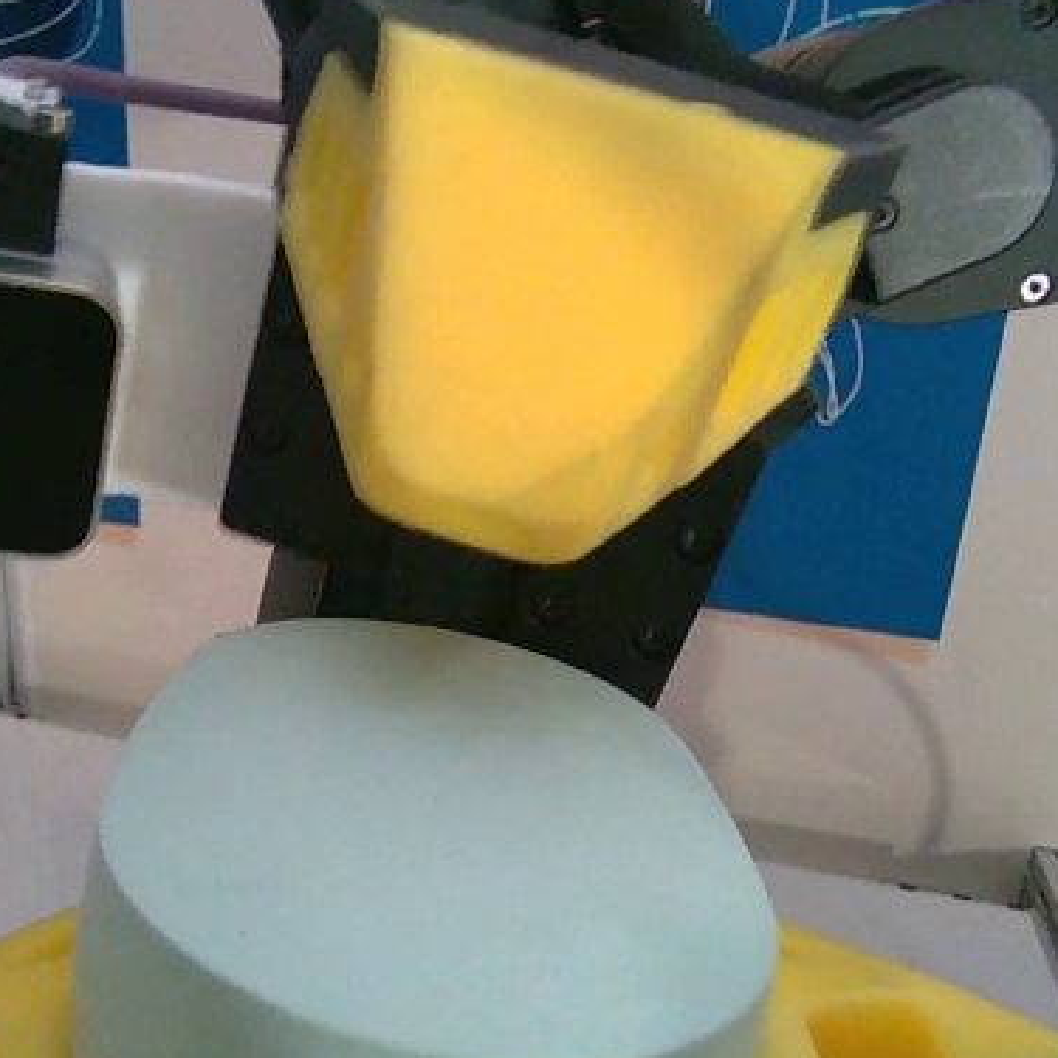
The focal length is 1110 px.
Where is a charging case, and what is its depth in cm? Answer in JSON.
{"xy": [427, 926], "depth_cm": 5.9}
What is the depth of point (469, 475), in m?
0.067
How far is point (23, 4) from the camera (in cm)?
70.2
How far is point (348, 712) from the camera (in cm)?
7.9
